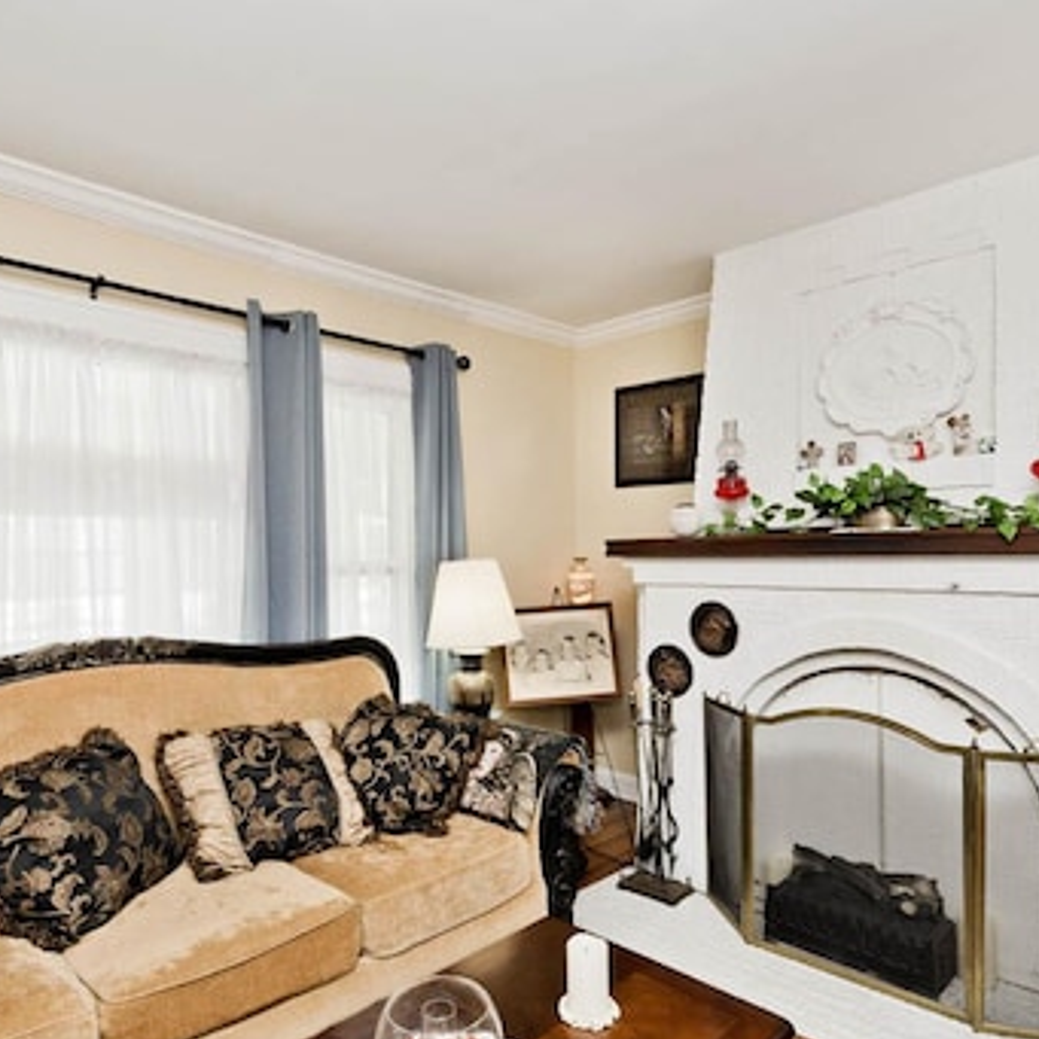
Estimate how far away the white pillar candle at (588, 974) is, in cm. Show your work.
Edges: (592, 934), (587, 1008)
Actual size ≈ 14.3 cm
Size in pixels = √((592 - 587)² + (1008 - 934)²) = 74 px
Focal length ≈ 790 px
Depth = focal length · actual size / size in pixels = 790 · 14.3 / 74 = 152.7 cm
